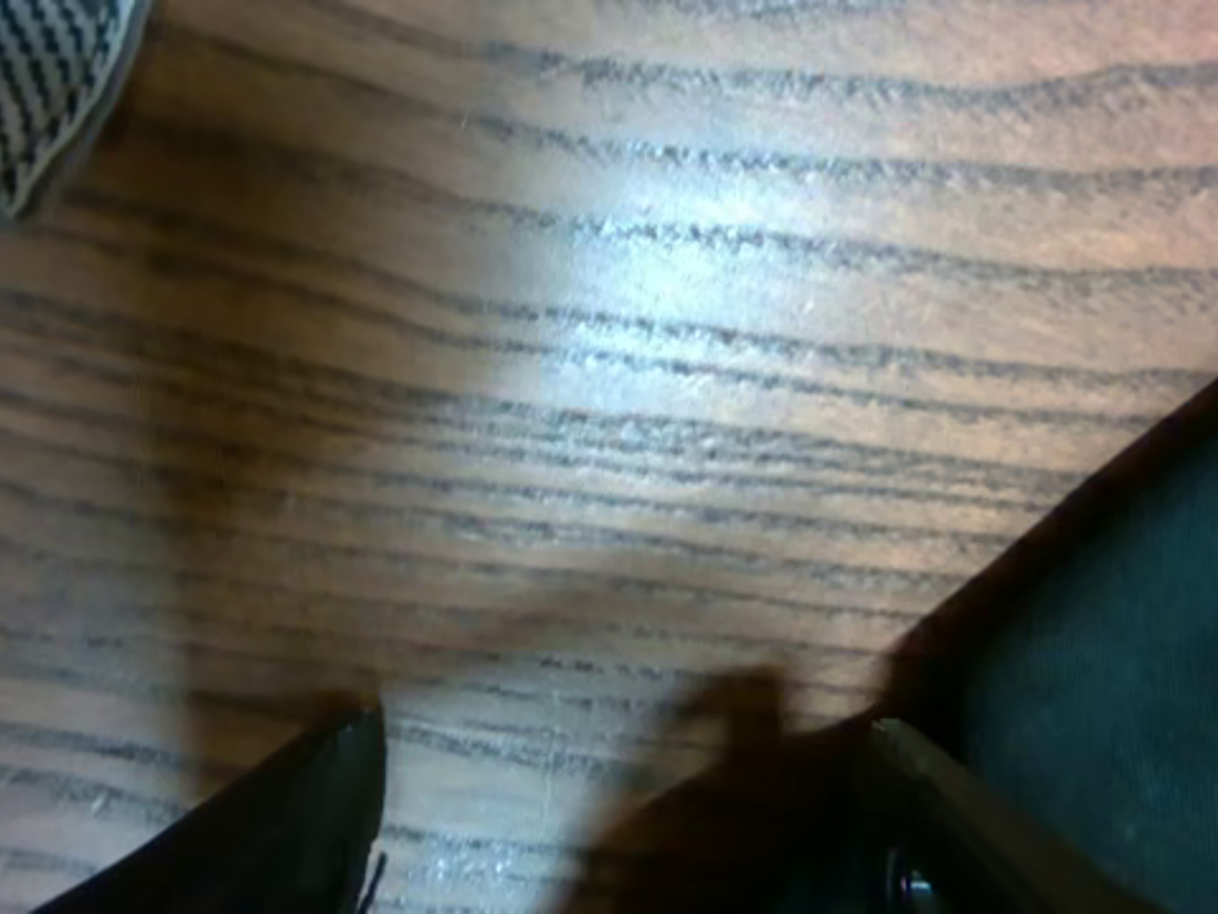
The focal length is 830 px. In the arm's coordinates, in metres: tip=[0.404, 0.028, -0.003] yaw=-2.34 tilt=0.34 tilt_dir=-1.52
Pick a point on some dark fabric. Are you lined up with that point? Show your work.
Dark fabric: at (1198, 686)
Going straight down, the gripper lands at: (599, 709)
Gap right in the picture ≈ 0.072 m
Gap up in the picture ≈ 0.005 m
Picture right, in the arm's axes = (cos(yaw), sin(yaw)) = (cos(-2.34), sin(-2.34)) = (-0.696, -0.718)
Picture up, in the arm's axes = (-sin(yaw), cos(yaw)) = (0.718, -0.696)
Move = gap right × picture right + gap up × picture up = 0.072 × (-0.696, -0.718) + 0.005 × (0.718, -0.696) = (-0.047, -0.055) m
New position = tip + move = (0.404, 0.028) + (-0.047, -0.055) = (0.357, -0.027) m
Distance to move = √((-0.047)² + (-0.055)²) = 0.072 m
Lined up (within 0.02 m)? 0.072 ≥ 0.02, so no
